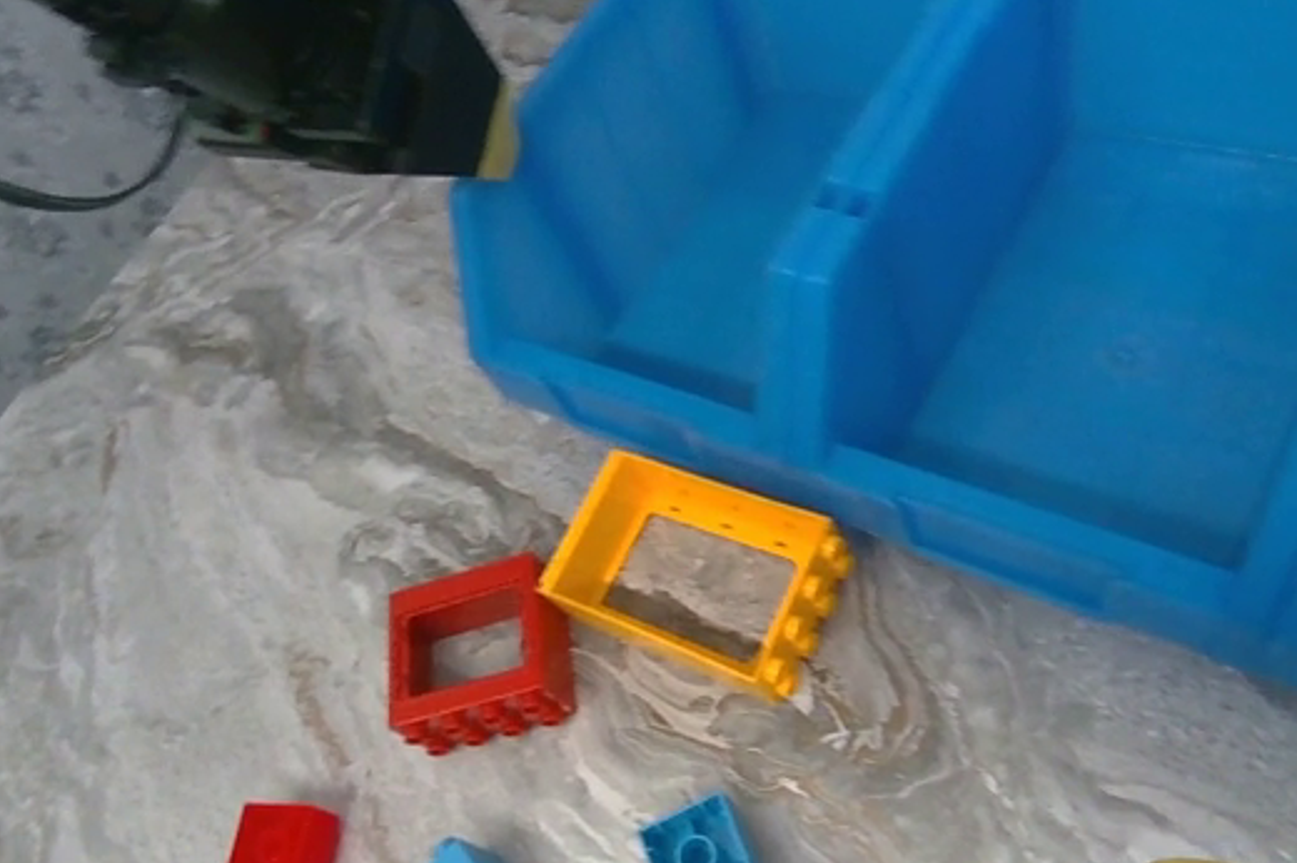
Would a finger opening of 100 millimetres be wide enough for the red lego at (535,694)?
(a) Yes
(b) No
a

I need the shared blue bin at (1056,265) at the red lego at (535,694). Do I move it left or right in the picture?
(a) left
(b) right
a

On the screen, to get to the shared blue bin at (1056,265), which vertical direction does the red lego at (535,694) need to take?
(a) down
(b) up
b

